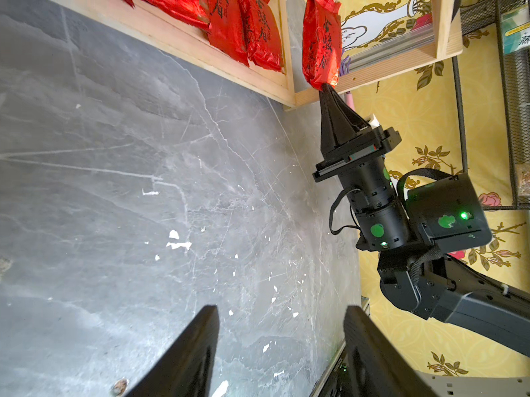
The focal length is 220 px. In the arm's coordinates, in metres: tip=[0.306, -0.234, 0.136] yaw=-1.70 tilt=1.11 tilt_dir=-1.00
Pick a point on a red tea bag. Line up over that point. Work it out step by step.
Red tea bag: pixel (226, 36)
Going straight down, the gripper lands at: (131, 279)
Error right in the picture ≈ 0.049 m
Error up in the picture ≈ 0.208 m
Picture right, in the arm's axes = (cos(yaw), sin(yaw)) = (cos(-1.70), sin(-1.70)) = (-0.129, -0.992)
Picture up, in the arm's axes = (-sin(yaw), cos(yaw)) = (0.992, -0.129)
Move = error right × picture right + error up × picture up = 0.049 × (-0.129, -0.992) + 0.208 × (0.992, -0.129) = (0.200, -0.075) m
Target = tip + move = (0.306, -0.234) + (0.200, -0.075) = (0.506, -0.309) m
Distance to move = √(0.200² + (-0.075)²) = 0.214 m
Lined up before moving (within 0.02 m)? 0.214 ≥ 0.02, so no
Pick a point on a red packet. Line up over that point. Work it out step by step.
Red packet: pixel (321, 21)
Going straight down, the gripper lands at: (131, 279)
Error right in the picture ≈ 0.127 m
Error up in the picture ≈ 0.251 m
Picture right, in the arm's axes = (cos(yaw), sin(yaw)) = (cos(-1.70), sin(-1.70)) = (-0.129, -0.992)
Picture up, in the arm's axes = (-sin(yaw), cos(yaw)) = (0.992, -0.129)
Move = error right × picture right + error up × picture up = 0.127 × (-0.129, -0.992) + 0.251 × (0.992, -0.129) = (0.233, -0.158) m
Target = tip + move = (0.306, -0.234) + (0.233, -0.158) = (0.539, -0.392) m
Distance to move = √(0.233² + (-0.158)²) = 0.282 m
Lined up before moving (within 0.02 m)? 0.282 ≥ 0.02, so no
